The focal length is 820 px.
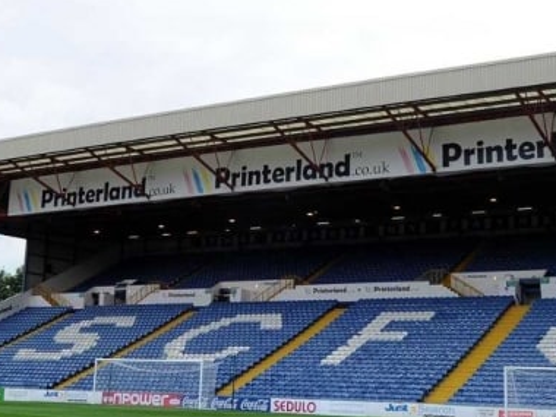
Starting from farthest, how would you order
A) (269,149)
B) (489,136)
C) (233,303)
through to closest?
(233,303)
(269,149)
(489,136)

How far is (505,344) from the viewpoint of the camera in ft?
100

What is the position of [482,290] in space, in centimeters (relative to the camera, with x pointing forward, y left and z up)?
(3678, -941, -378)

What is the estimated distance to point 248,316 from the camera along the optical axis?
40.3 meters

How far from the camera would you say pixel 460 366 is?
98.9 ft

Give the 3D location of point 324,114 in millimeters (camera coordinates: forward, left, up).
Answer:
(30544, -1743, 3480)

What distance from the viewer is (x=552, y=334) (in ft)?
99.3

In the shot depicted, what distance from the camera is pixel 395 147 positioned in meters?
31.8

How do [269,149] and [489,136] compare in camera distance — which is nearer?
[489,136]

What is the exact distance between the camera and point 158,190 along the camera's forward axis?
38.4m

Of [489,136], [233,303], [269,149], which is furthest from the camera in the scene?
[233,303]

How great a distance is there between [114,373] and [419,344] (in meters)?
13.4

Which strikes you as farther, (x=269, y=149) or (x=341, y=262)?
(x=341, y=262)

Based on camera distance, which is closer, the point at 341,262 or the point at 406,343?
the point at 406,343

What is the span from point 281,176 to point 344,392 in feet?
31.9

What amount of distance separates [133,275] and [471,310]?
24.4 meters

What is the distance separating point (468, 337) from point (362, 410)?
21.8 feet

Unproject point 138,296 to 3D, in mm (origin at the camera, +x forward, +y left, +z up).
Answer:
(47627, 7798, -5001)

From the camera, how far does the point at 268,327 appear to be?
3876 centimetres

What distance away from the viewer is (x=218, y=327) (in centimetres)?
4007

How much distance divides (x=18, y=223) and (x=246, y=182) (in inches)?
748

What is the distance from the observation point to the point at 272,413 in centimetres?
2919

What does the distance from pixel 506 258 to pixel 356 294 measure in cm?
759
